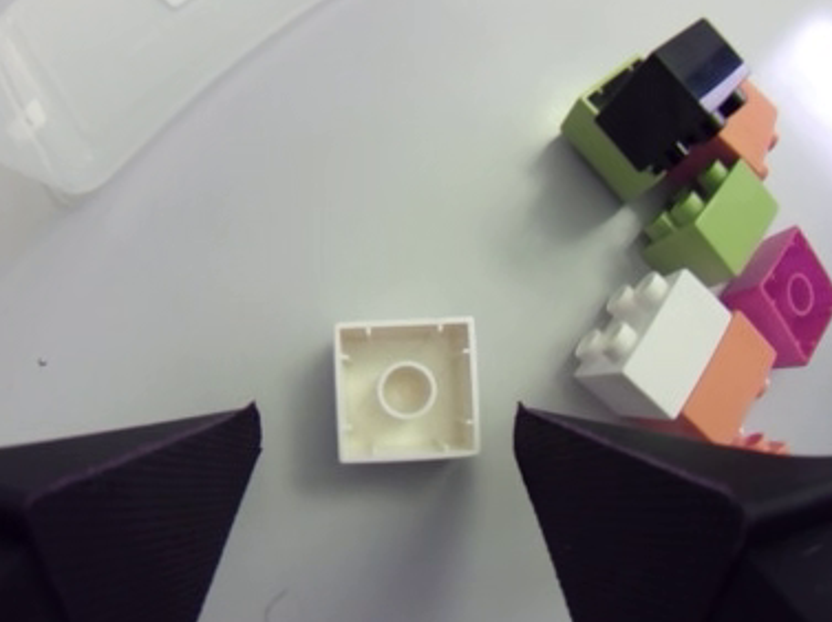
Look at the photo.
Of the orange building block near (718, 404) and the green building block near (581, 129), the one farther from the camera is the green building block.
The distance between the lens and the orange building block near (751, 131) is 0.11 metres.
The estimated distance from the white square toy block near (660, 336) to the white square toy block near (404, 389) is 0.06 metres.
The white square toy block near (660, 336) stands 0.03 metres high.
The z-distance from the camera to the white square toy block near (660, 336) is 0.10 metres.
